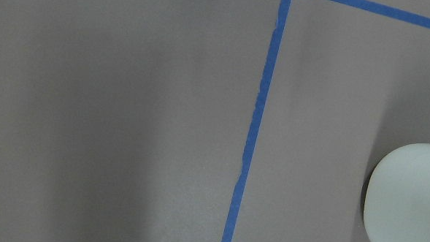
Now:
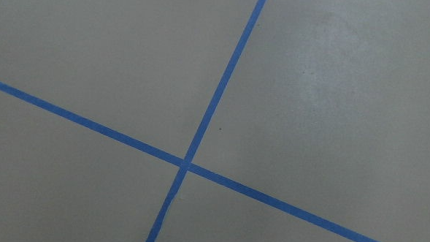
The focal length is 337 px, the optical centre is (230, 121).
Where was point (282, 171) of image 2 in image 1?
out of view
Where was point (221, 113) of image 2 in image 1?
out of view
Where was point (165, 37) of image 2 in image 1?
out of view
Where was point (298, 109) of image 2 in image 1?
out of view
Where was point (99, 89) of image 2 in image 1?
out of view
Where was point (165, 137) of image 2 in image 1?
out of view
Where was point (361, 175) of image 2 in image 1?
out of view
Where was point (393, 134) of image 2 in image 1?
out of view
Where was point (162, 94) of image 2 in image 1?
out of view
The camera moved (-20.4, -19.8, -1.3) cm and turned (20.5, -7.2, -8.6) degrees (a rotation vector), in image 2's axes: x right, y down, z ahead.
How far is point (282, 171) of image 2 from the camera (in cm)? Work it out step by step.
Match in image 1: out of view, so can't triangulate
Depth: about 39.9 cm
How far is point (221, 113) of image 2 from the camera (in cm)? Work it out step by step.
Match in image 1: out of view, so can't triangulate
Depth: about 42.0 cm
